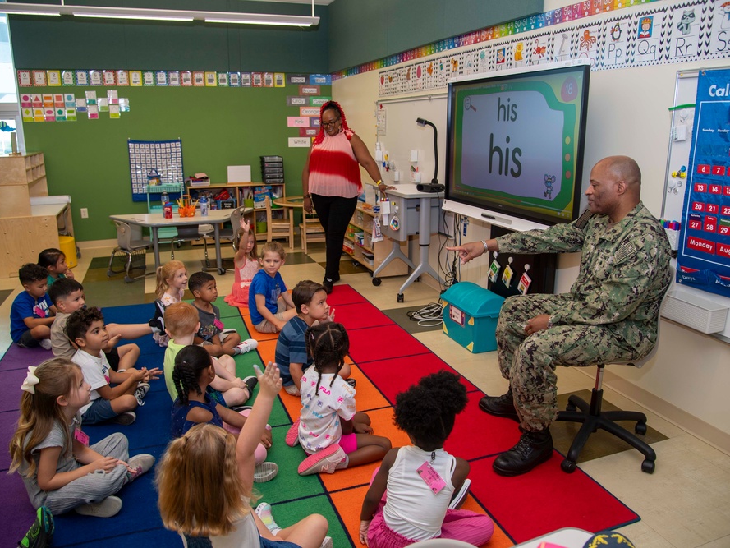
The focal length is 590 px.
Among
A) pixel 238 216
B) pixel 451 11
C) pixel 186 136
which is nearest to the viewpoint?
pixel 451 11

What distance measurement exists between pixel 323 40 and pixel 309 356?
6651 mm

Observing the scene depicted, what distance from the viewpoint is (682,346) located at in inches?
128

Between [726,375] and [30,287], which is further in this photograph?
[30,287]

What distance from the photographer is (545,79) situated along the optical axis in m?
3.77

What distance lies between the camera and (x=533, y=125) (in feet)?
12.9

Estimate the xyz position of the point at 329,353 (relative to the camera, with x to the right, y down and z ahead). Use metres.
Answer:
(-0.16, 0.37, 2.73)

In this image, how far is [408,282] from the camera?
5.58m

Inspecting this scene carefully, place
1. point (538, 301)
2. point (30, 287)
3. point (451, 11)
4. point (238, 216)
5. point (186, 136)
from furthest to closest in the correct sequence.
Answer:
point (186, 136) → point (238, 216) → point (451, 11) → point (30, 287) → point (538, 301)

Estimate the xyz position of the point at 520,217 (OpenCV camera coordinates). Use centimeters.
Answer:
(111, -40, 419)

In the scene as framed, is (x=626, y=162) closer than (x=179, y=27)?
Yes

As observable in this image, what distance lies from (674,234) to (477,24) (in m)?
2.49

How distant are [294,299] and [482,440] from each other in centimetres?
132

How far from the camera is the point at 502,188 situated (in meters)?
4.40

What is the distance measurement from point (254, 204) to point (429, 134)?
3.53m

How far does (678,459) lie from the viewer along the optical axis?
2.99 meters

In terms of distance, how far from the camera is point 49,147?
7879 millimetres

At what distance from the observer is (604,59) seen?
11.8ft

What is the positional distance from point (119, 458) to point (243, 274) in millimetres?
2694

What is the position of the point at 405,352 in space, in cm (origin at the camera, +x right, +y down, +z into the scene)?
(30, 58, 437)

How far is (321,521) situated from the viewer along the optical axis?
2.17 metres

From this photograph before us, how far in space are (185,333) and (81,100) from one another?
6.04 m
